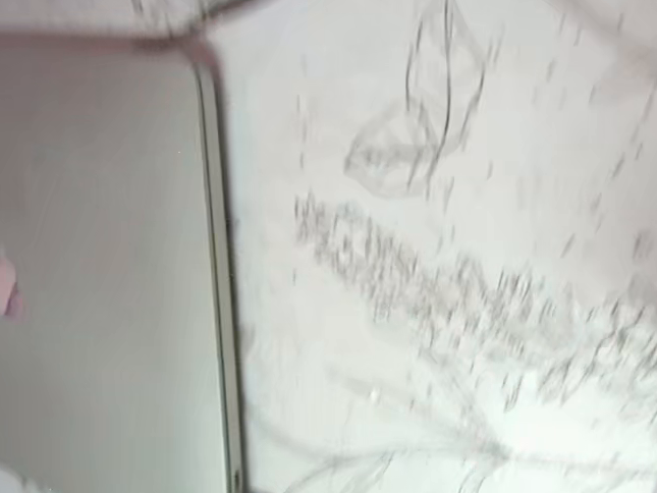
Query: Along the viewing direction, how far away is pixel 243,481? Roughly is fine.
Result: 33 cm.
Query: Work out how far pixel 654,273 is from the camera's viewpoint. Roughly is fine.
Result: Depth: 18 cm.
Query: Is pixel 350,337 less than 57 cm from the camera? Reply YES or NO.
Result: YES
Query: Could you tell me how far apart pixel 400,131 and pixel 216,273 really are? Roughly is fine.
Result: Roughly 10 cm.
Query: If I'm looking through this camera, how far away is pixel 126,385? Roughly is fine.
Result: Around 35 cm.
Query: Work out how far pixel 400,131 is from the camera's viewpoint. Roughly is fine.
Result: 24 cm or so.
